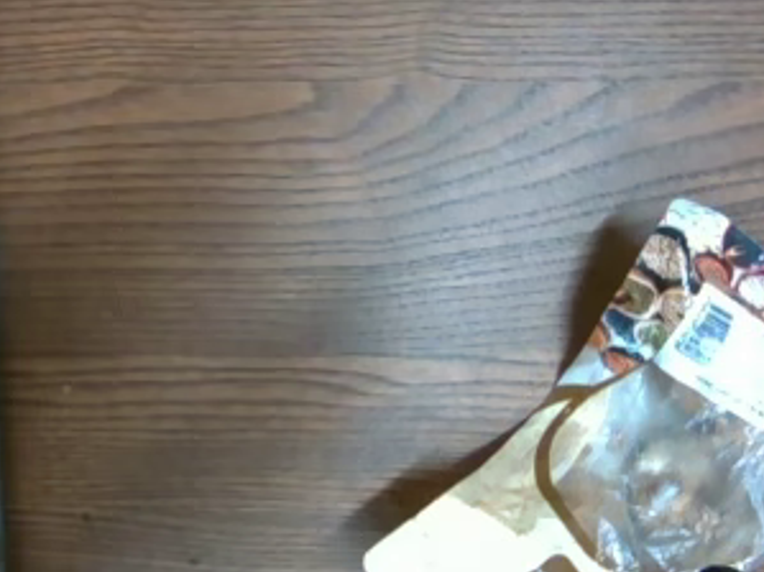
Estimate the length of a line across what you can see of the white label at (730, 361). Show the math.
True span ≈ 3.5 cm
Opposite edges: (707, 397), (758, 320)
Apparent span = √((758 − 707)² + (397 − 320)²) = 92 px
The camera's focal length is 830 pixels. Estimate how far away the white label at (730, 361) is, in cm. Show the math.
Distance = focal length × true span ÷ apparent span = 830 × 3.5 ÷ 92 = 31.6 cm
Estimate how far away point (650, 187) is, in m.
0.365
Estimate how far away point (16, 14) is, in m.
0.374
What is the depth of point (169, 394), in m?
0.379
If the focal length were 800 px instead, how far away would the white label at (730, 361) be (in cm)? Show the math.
Distance = focal length × true span ÷ apparent span = 800 × 3.5 ÷ 92 = 30.4 cm
